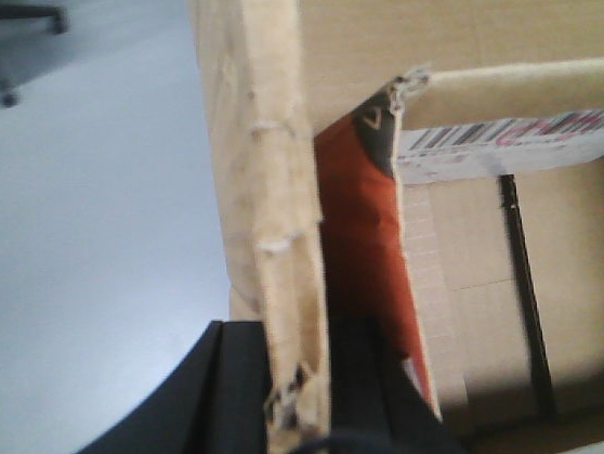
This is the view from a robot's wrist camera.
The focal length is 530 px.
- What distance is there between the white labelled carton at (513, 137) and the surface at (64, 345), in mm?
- 1059 mm
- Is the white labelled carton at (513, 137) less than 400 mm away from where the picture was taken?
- yes
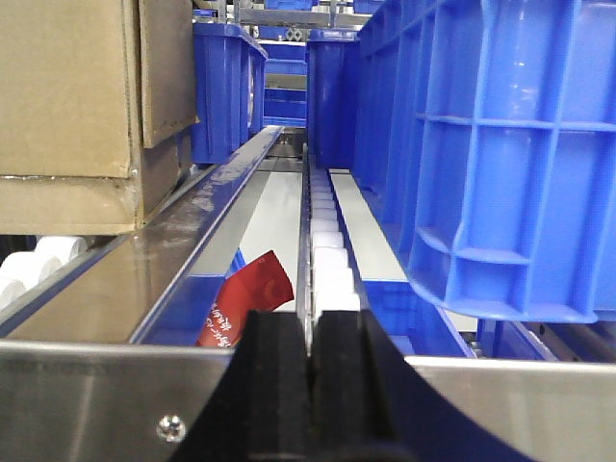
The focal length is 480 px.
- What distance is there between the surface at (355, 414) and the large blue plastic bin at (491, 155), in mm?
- 159 mm
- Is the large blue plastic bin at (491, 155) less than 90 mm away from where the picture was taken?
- no
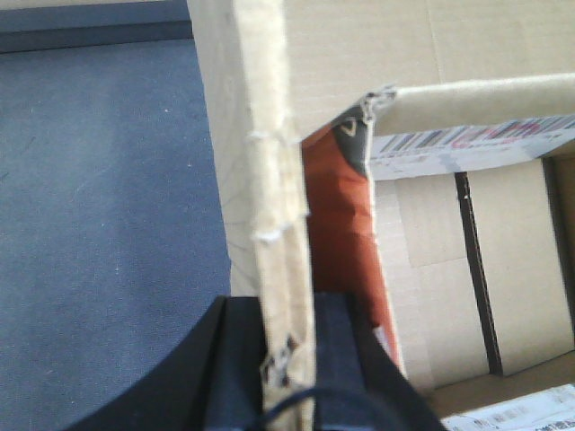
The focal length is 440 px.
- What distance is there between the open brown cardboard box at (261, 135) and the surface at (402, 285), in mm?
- 222 mm
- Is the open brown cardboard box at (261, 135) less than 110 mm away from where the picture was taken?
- yes
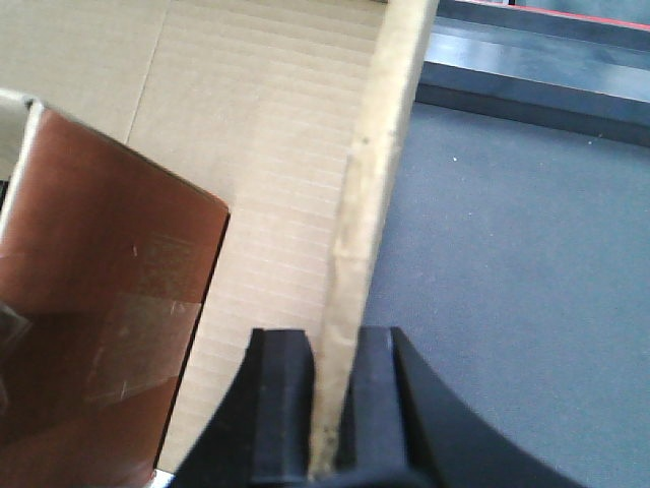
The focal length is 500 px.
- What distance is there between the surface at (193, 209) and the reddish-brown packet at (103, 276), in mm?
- 61 mm
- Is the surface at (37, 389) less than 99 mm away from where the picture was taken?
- no
